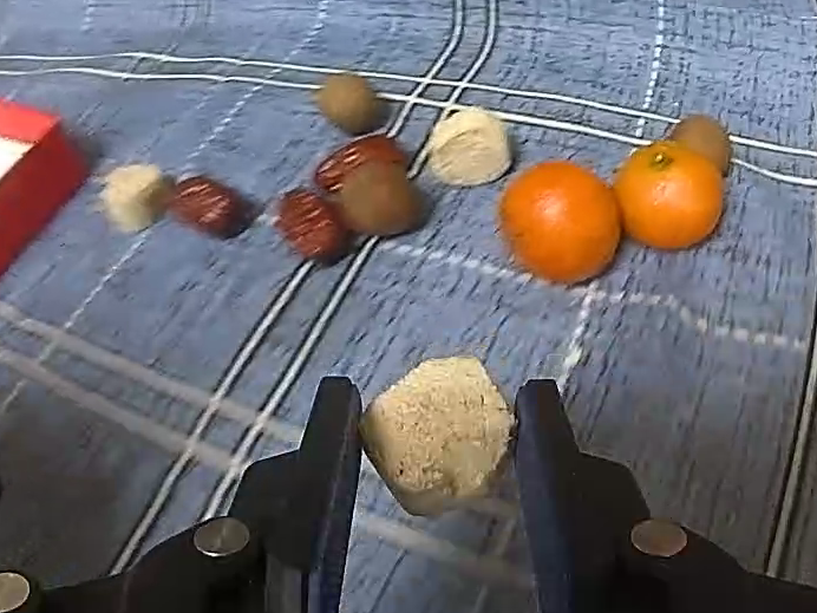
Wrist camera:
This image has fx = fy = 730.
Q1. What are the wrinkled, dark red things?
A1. Dried red fruits, probably dates

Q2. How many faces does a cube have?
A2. Six faces

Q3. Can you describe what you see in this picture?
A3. A black gripper holds a pale, rough-textured piece above a blue patterned cloth, with oranges, wrinkled red dried fruits, round brown items and other pale pieces lying beyond it.

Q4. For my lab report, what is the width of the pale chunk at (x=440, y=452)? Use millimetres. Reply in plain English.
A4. The width across the pale chunk at (x=440, y=452) works out to 24 mm.

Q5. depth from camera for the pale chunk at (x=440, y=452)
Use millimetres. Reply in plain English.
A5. The pale chunk at (x=440, y=452) sits 111 mm from the camera.

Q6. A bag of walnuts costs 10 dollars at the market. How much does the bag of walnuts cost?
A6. 10 dollars

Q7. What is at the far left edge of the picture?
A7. It's part of a red box-like object with a white area inside.

